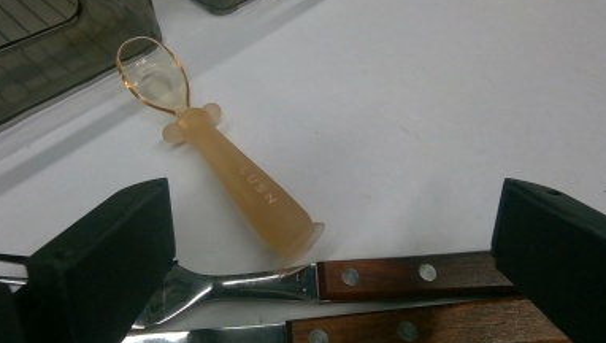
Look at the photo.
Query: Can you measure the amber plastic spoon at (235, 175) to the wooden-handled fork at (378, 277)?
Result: My estimate is 6.2 cm.
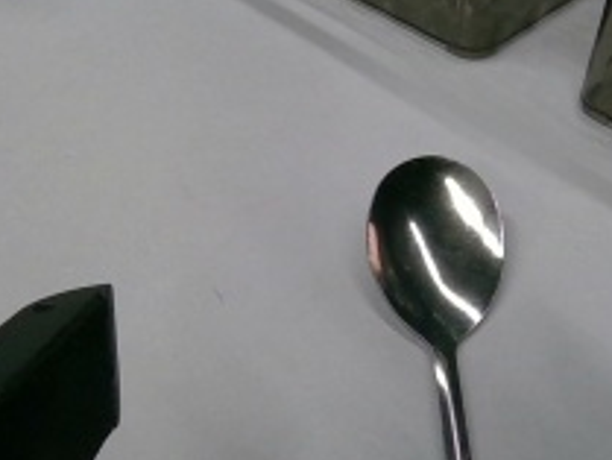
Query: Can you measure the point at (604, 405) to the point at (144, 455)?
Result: My estimate is 10.5 cm.
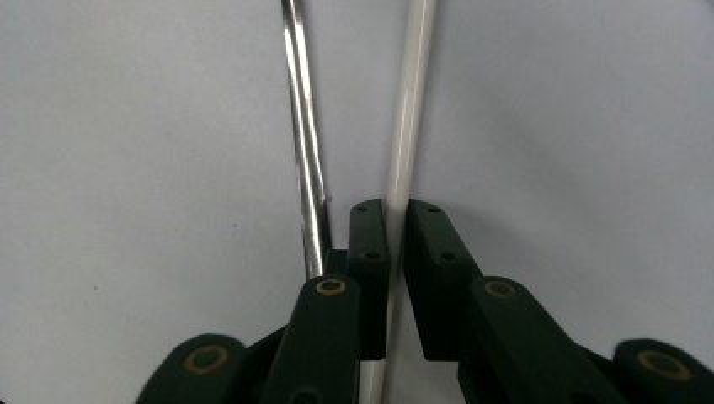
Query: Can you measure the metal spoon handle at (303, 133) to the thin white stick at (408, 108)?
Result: My estimate is 3.0 cm.
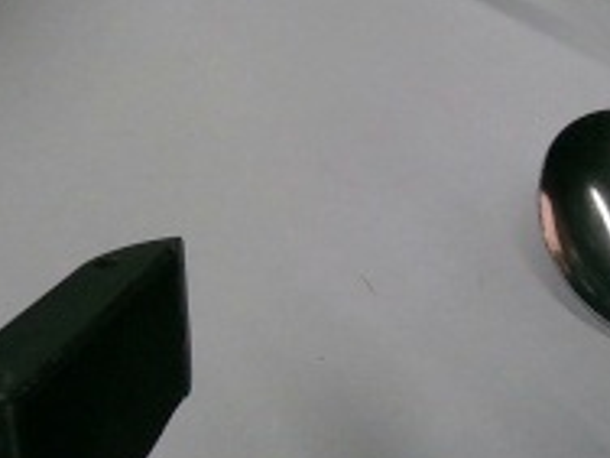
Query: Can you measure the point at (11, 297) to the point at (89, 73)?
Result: My estimate is 9.4 cm.
